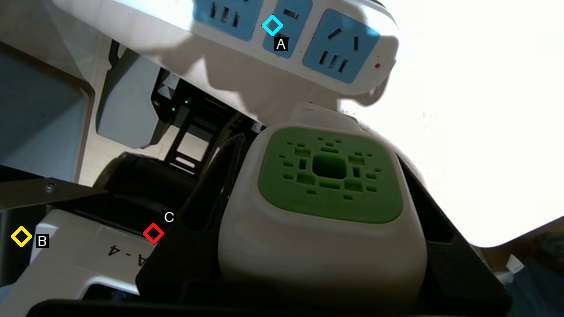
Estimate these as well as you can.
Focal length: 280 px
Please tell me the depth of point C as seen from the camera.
Approx. 0.32 m
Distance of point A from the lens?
Approx. 0.17 m
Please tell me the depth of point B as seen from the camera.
Approx. 0.29 m
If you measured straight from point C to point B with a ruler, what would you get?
Approx. 0.12 m
